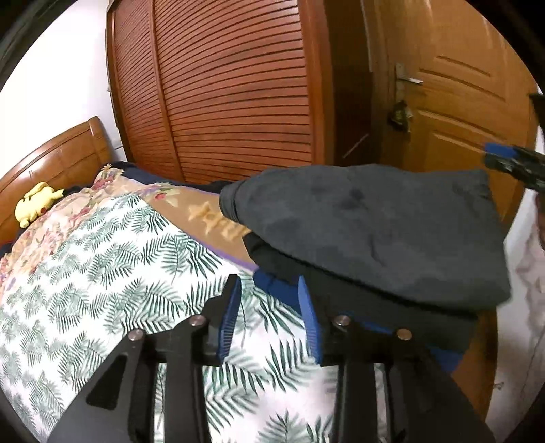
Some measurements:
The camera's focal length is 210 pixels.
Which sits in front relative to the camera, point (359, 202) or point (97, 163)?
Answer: point (359, 202)
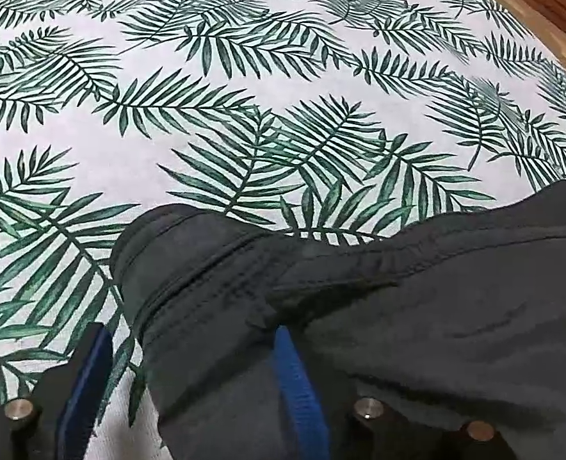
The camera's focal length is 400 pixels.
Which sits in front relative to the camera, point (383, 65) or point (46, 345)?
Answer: point (46, 345)
